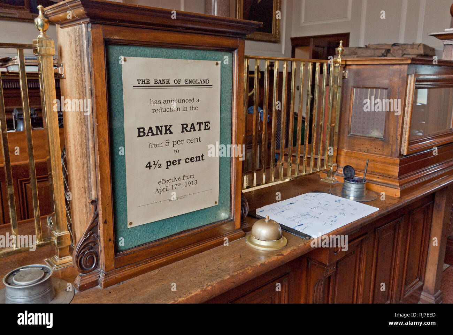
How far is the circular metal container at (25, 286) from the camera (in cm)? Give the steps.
Edge pixels: (2, 281), (52, 281)
True span ≈ 11.4 cm
Span in the image = 52 - 2 = 50 px
Focal length ≈ 360 px
Distance = focal length * true span / span in the image = 360 * 11.4 / 50 = 82.1 cm
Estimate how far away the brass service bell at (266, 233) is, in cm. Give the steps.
Edge pixels: (245, 240), (286, 240)
True span ≈ 13.5 cm
Span in the image = 286 - 245 = 41 px
Distance = focal length * true span / span in the image = 360 * 13.5 / 41 = 118.5 cm
